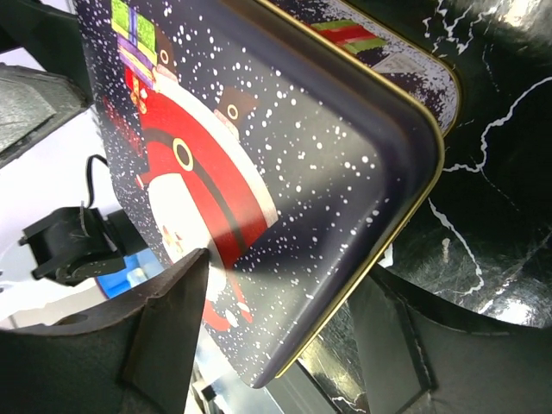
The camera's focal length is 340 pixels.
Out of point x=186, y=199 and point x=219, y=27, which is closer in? point x=219, y=27
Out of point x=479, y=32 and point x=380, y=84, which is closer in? point x=380, y=84
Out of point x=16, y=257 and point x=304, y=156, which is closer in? point x=304, y=156
